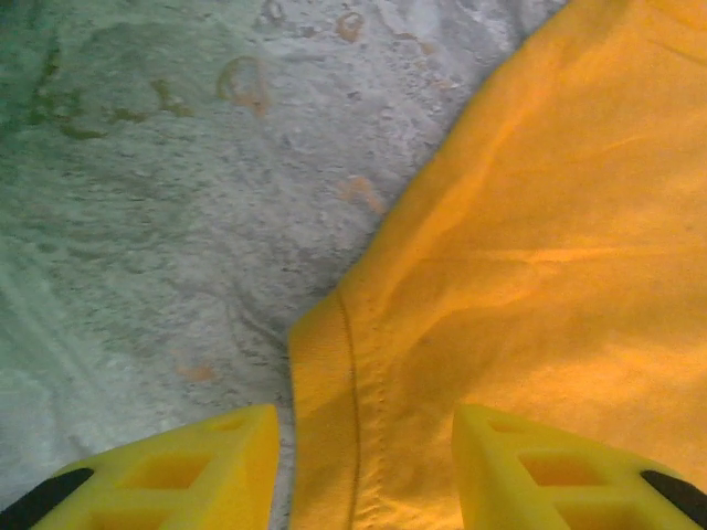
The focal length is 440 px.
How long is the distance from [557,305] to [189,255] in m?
0.102

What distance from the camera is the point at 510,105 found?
0.410ft

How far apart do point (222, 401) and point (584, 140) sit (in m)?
0.126

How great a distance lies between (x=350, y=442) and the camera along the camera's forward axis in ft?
0.364

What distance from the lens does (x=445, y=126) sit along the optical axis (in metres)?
0.122

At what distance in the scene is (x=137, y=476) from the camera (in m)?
0.064

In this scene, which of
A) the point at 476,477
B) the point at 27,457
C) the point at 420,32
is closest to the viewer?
the point at 476,477

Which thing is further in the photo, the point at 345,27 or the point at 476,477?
the point at 345,27

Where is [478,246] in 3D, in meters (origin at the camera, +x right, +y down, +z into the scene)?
(0.033, -0.005, 0.119)

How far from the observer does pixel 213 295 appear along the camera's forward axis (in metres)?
0.110

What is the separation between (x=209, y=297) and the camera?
110mm

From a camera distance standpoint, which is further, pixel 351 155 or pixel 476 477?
pixel 351 155

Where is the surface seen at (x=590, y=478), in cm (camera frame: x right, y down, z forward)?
(3.5, 3.2, 6.4)

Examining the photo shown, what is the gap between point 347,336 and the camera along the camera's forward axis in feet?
0.362

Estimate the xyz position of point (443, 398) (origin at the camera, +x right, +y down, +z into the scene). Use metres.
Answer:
(0.023, 0.035, 0.116)

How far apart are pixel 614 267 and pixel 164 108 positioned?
0.134 metres

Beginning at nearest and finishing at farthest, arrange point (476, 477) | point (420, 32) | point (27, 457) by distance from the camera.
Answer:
point (476, 477), point (27, 457), point (420, 32)

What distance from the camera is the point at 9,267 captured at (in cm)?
10.3

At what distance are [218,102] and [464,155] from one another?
68mm

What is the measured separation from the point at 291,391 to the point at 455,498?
0.052 metres

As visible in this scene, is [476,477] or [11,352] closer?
[476,477]

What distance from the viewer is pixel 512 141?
4.89 inches

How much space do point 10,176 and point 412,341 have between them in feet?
0.353
